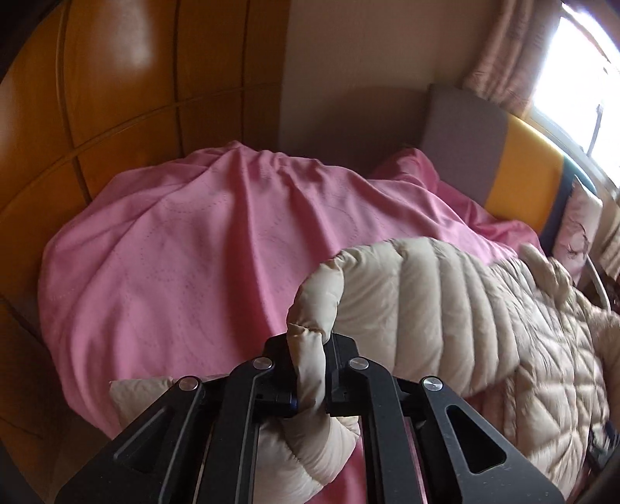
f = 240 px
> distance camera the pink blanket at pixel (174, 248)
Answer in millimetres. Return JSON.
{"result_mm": 282}
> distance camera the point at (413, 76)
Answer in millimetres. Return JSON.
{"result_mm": 869}
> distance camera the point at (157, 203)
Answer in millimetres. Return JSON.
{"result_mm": 309}
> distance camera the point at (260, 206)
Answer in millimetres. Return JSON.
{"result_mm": 365}
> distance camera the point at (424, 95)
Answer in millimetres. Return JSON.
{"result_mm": 812}
